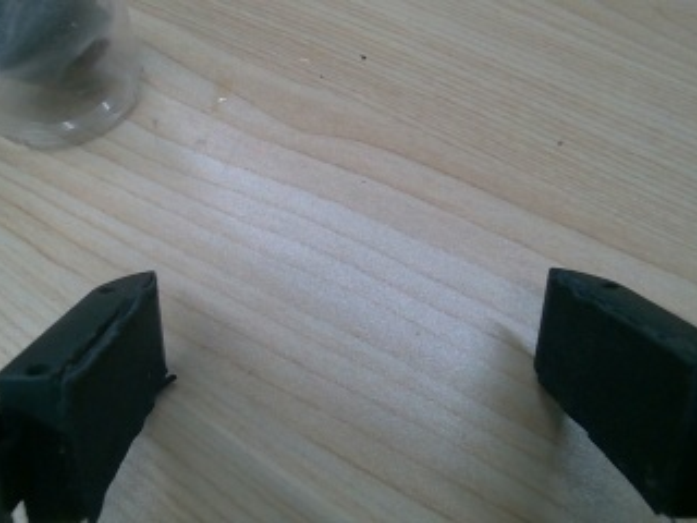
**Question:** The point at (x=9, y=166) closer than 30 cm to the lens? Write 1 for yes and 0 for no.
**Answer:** 1

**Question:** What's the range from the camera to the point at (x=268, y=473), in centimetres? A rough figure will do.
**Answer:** Approx. 9 cm

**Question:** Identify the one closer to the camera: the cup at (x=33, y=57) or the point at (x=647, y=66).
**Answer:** The cup at (x=33, y=57)

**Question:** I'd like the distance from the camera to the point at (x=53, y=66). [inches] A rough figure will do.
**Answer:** Approx. 4 in

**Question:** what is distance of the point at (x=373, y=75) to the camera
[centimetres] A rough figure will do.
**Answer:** Approx. 15 cm

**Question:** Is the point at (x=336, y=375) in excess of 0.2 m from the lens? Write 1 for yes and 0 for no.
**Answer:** 0

